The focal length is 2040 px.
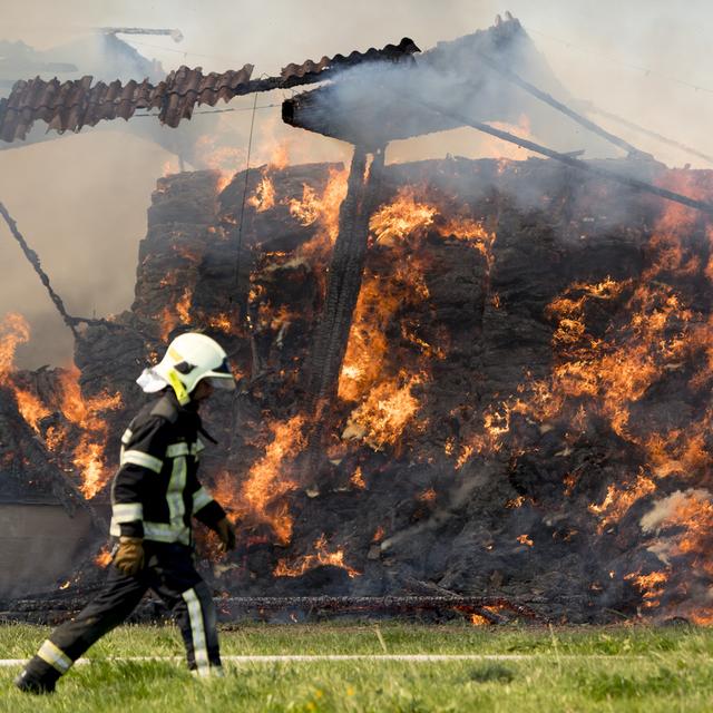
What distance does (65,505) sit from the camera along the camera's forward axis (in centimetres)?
4309

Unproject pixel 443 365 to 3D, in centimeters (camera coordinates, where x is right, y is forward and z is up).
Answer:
(186, 4350, -20)

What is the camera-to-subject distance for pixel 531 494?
38.5m

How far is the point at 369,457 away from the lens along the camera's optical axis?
41.9 metres

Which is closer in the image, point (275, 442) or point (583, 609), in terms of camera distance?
point (583, 609)

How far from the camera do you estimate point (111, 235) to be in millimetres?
68437

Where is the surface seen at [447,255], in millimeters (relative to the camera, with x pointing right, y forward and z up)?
(1970, 44312, 2188)

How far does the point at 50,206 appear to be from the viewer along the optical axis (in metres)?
69.2

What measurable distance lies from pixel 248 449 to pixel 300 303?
4.26 meters

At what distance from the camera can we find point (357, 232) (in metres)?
41.1

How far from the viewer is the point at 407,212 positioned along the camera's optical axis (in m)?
44.9

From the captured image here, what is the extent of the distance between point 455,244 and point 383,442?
5.08 meters

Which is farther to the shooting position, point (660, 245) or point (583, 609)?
point (660, 245)

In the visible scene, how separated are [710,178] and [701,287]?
286cm

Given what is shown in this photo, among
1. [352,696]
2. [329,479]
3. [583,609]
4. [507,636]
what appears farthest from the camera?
[329,479]

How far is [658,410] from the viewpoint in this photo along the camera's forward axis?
128 ft

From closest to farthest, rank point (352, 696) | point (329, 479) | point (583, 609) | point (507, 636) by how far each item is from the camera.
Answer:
point (352, 696) < point (507, 636) < point (583, 609) < point (329, 479)

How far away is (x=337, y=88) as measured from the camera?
3531cm

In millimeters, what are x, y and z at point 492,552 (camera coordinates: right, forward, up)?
(2408, 36031, -3449)

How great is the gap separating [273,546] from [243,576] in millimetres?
1252

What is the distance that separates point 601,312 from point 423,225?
16.0 feet

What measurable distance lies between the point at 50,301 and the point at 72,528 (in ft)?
67.8

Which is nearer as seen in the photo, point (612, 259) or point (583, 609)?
point (583, 609)
